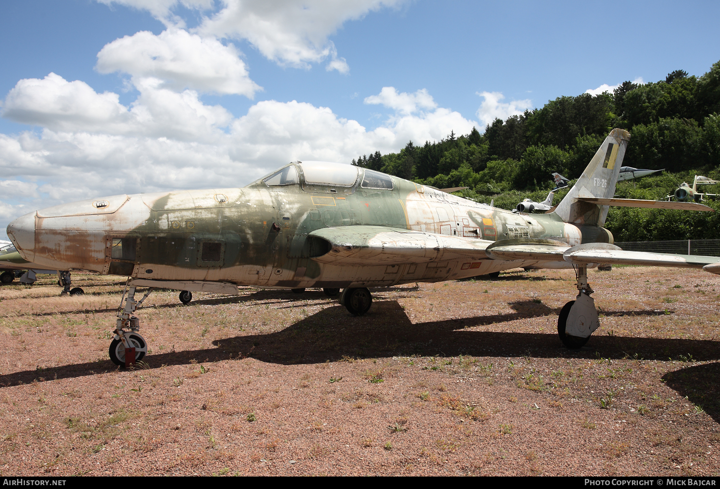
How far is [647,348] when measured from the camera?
7719 mm

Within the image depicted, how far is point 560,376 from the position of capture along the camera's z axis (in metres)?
6.36

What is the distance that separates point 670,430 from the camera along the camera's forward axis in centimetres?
452

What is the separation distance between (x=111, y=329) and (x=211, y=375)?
18.2ft

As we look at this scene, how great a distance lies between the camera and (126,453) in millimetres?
4191

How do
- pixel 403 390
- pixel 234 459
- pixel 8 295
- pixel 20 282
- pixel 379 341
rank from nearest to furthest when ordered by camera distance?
1. pixel 234 459
2. pixel 403 390
3. pixel 379 341
4. pixel 8 295
5. pixel 20 282

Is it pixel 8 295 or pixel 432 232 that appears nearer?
pixel 432 232

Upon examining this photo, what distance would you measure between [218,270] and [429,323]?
19.0ft

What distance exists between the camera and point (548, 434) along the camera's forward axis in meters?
4.50

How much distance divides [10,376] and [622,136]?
53.6ft

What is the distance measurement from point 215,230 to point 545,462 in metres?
6.07

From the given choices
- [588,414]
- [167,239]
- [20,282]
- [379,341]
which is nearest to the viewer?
[588,414]

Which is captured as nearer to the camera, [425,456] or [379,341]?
[425,456]

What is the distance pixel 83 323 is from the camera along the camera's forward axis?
1151cm

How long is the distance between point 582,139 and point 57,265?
259 ft

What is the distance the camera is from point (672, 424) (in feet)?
15.2

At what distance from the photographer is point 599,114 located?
78125mm

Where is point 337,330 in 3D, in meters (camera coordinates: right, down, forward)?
(-0.57, 2.16, 10.07)

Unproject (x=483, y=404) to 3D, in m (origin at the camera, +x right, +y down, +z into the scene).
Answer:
(1.64, 2.12, 5.30)

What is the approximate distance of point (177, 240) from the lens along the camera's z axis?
703 centimetres

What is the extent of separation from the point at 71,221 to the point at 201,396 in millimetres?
3503

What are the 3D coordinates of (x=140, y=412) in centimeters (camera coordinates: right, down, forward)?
(-284, 217, 518)

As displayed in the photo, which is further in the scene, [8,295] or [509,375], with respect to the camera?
[8,295]
